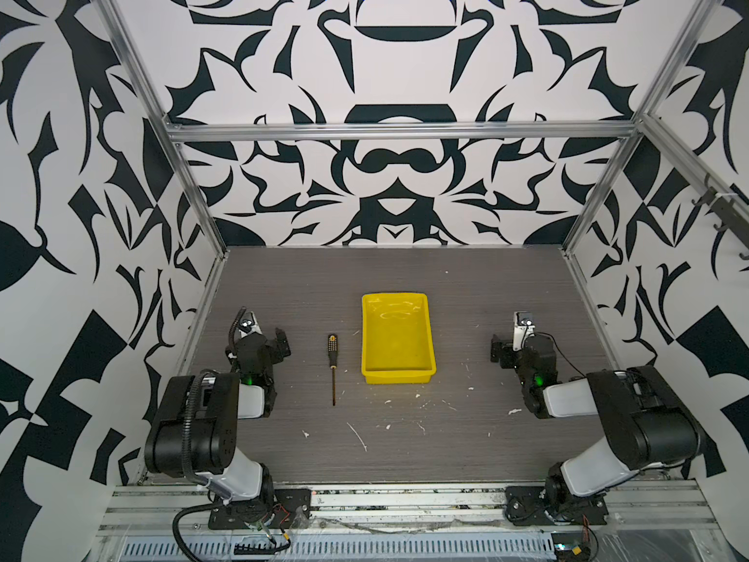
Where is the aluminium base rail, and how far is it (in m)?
(479, 501), 0.769 m
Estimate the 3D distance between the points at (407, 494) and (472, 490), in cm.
14.1
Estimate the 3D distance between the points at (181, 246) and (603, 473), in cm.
111.2
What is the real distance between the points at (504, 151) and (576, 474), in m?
0.792
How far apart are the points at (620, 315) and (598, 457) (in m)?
0.597
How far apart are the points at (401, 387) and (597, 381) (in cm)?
49.4
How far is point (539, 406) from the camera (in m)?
0.714
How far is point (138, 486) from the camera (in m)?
0.826
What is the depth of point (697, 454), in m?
0.460
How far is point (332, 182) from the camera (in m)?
1.096
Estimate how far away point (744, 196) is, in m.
0.682
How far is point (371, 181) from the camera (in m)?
1.096
